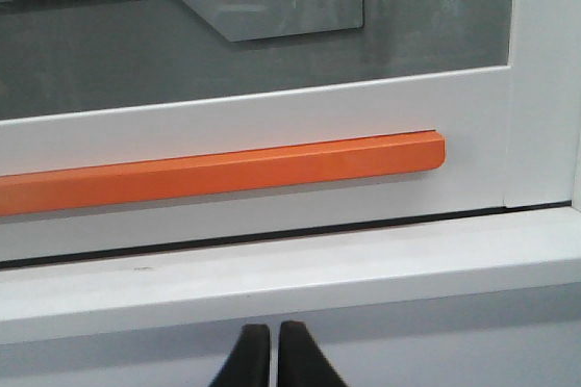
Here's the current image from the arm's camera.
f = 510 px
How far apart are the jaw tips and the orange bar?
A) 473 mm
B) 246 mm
B)
